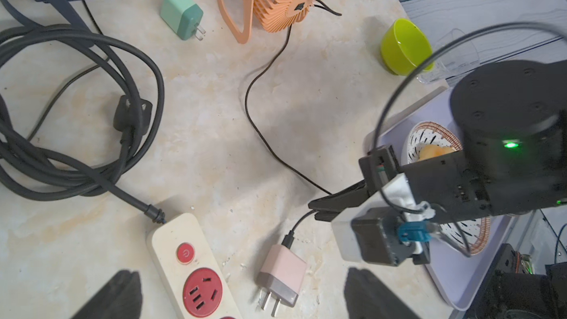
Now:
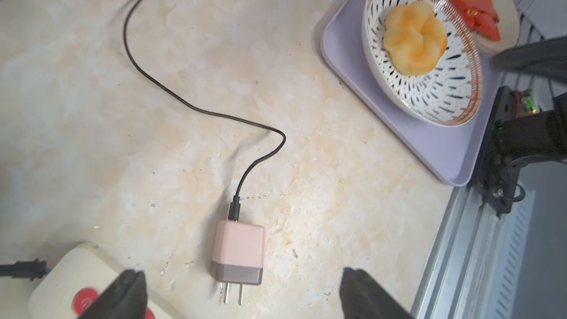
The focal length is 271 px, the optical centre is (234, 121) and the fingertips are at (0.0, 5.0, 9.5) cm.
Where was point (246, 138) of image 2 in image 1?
[303, 193]
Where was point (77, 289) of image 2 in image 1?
[182, 241]
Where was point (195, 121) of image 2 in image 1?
[273, 165]
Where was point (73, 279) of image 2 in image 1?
[181, 233]
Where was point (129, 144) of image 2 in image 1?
[228, 160]
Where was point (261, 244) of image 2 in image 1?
[302, 275]
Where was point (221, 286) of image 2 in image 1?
[261, 296]
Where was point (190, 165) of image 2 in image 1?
[262, 194]
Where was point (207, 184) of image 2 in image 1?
[269, 213]
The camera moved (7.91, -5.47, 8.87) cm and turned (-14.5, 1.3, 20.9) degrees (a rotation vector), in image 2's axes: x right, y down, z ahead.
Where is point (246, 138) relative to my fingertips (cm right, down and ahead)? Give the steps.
Same point in image 1: (303, 193)
Lens distortion: small
With the camera's turn undone = (303, 193) rotated by (14.5, -1.3, -20.9) degrees = (303, 97)
Disparity in x = 303 - 246 = 57 px
Pixels from centre = 303 - 234 = 69 px
Depth = (focal length * move right - pixels from centre * move ahead) / disparity = (271 * 7.91 - 69 * 8.87) / 57 = (2143.61 - 612.03) / 57 = 1531.58 / 57 = 26.9 cm
Right of the camera = (x - centre x) * depth / focal length = (246 - 234) * 26.9 / 271 = 1.2 cm
Down from the camera = (y - centre y) * depth / focal length = (138 - 121) * 26.9 / 271 = 1.7 cm
Offset = (right, down, depth) - fingertips = (1.2, 1.7, 26.9) - (0.0, 5.0, 9.5) = (1.2, -3.3, 17.4) cm
Would closing now pinch that exact spot? no
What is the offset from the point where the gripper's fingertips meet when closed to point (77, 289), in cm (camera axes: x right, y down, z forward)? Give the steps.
Same point in image 1: (182, 241)
Lens distortion: small
With the camera's turn undone = (182, 241) rotated by (14.5, -1.3, -20.9) degrees = (211, 178)
Disparity in x = 211 - 77 = 134 px
Pixels from centre = 211 - 234 = -23 px
Depth = (focal length * move right - pixels from centre * move ahead) / disparity = (271 * 7.91 - (-23) * 8.87) / 134 = (2143.61 - (-204.01)) / 134 = 2347.62 / 134 = 17.5 cm
Right of the camera ≈ -10.2 cm
Down from the camera ≈ 10.1 cm
Offset = (right, down, depth) - fingertips = (-10.2, 10.1, 17.5) - (0.0, 5.0, 9.5) = (-10.2, 5.1, 8.0) cm
Would closing now pinch that exact spot? no
